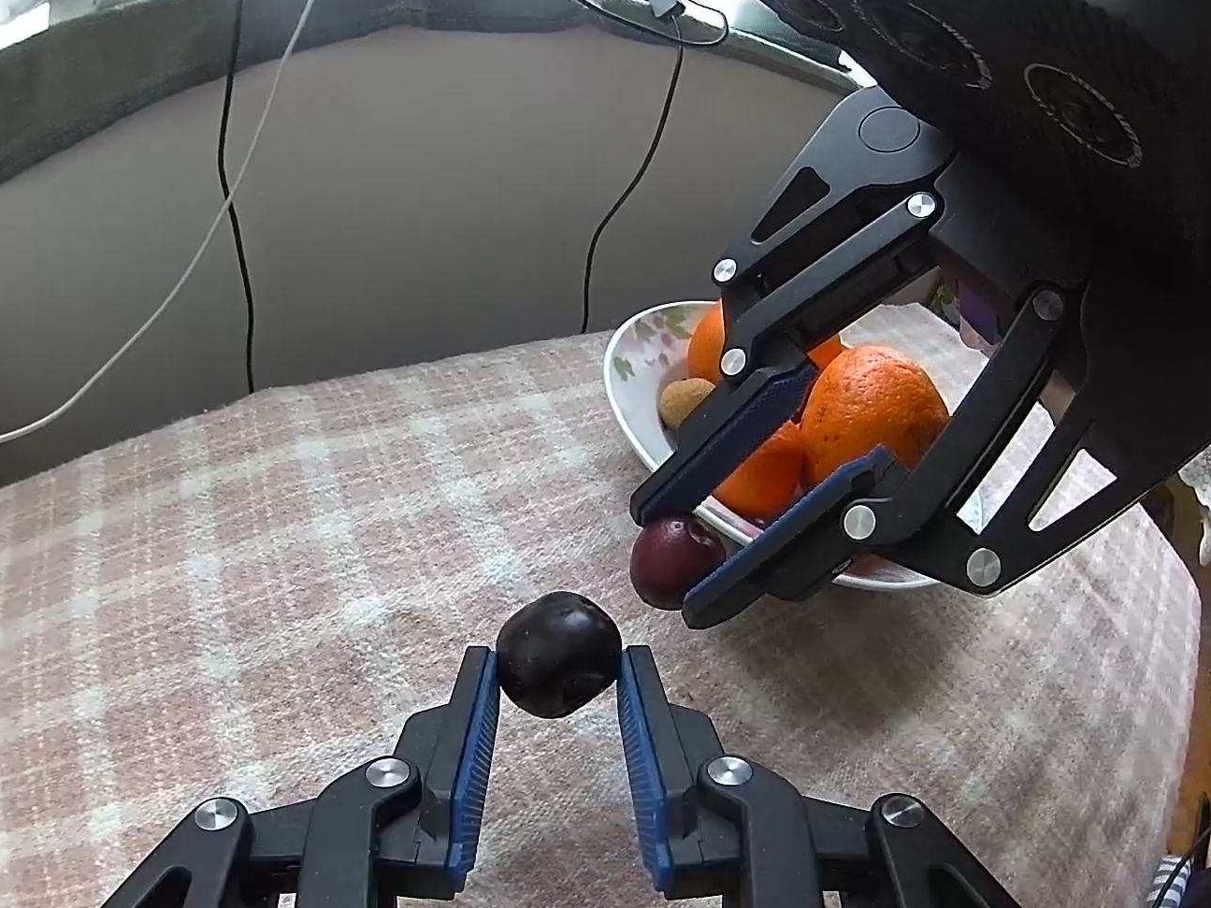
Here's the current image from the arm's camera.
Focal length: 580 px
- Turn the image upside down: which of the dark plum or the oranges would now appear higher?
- The dark plum
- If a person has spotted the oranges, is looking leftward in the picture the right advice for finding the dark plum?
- Yes
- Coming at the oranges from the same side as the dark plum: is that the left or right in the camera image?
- Left
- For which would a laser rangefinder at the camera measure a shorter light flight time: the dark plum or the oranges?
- The dark plum
